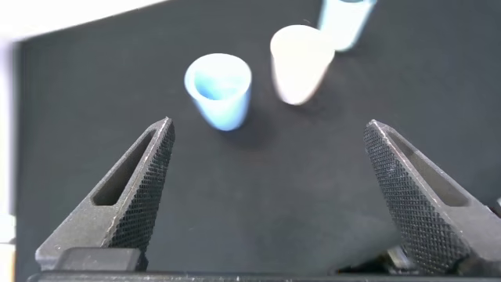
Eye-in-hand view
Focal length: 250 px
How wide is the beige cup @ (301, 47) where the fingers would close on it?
8.1 cm
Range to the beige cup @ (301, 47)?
36.9 cm
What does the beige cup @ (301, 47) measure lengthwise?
11.5 cm
